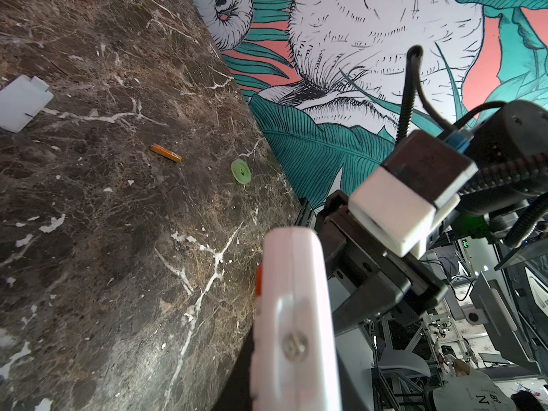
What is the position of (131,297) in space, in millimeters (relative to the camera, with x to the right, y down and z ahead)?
(-141, 86, 242)

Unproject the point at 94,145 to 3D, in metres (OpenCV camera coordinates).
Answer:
(-0.196, -0.062, 0.264)

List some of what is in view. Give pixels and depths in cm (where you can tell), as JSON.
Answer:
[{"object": "white battery cover", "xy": [15, 103], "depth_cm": 21.7}, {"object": "remote", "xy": [295, 321]}, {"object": "green disc", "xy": [241, 172], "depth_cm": 49.9}]

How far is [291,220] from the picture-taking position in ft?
2.067

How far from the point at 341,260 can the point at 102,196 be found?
9.80 inches

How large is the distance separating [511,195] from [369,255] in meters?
0.096

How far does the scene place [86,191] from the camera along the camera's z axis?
0.794ft

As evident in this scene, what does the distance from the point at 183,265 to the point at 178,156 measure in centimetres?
15.1

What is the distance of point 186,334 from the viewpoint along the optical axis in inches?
10.85

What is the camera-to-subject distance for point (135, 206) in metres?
0.279

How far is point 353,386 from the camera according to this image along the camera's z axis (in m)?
0.071

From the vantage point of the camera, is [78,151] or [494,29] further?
[494,29]

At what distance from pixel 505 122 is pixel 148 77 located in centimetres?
43.9

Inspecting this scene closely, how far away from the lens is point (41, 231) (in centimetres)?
20.3

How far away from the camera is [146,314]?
24.7cm

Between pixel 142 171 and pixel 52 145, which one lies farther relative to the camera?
pixel 142 171

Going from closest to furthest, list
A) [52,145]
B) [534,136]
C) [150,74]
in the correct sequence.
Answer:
[534,136] → [52,145] → [150,74]

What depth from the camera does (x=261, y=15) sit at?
641 millimetres
